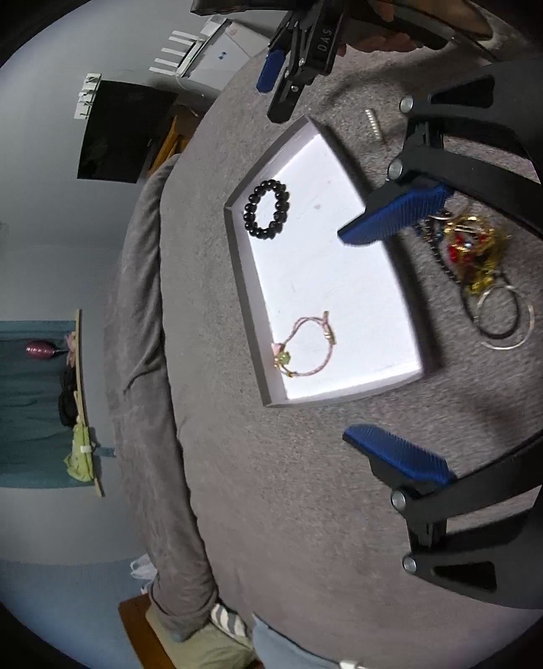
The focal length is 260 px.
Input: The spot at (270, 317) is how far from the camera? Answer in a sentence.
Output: The spot at (270, 317) has a depth from the camera of 32.6 centimeters.
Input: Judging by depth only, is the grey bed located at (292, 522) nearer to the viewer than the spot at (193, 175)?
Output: yes
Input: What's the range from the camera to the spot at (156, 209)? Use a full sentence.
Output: The distance from the camera to the spot at (156, 209) comes out to 73.9 centimeters.
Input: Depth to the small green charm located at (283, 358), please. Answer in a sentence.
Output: The estimated depth of the small green charm located at (283, 358) from the camera is 30.1 centimeters.
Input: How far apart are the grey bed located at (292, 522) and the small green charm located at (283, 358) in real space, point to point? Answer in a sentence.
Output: distance from the grey bed located at (292, 522) to the small green charm located at (283, 358) is roughly 24.7 centimeters
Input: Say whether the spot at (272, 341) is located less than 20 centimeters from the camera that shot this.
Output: no
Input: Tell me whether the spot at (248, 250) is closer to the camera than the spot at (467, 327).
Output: no
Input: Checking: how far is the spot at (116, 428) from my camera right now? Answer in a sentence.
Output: The picture puts the spot at (116, 428) at a depth of 98.4 centimeters.
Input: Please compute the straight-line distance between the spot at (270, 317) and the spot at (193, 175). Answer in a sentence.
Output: The 3D distance between the spot at (270, 317) and the spot at (193, 175) comes to 48.6 centimeters.
